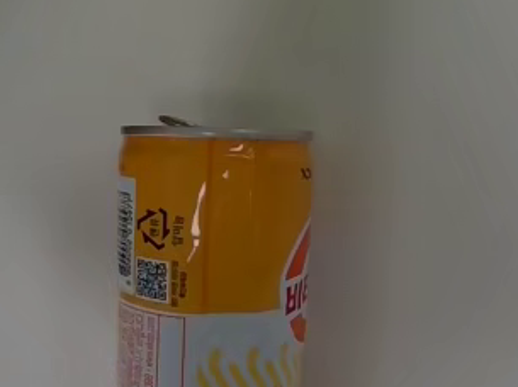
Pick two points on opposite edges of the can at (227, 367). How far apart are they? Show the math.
Actual span ≈ 4.9 cm
Opposite edges: (118, 363), (300, 370)
Apparent span = sqrt((300 - 118)^2 + (370 - 363)^2) = 182 px
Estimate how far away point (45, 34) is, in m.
0.24
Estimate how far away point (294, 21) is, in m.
0.20
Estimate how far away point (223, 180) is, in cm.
15.9
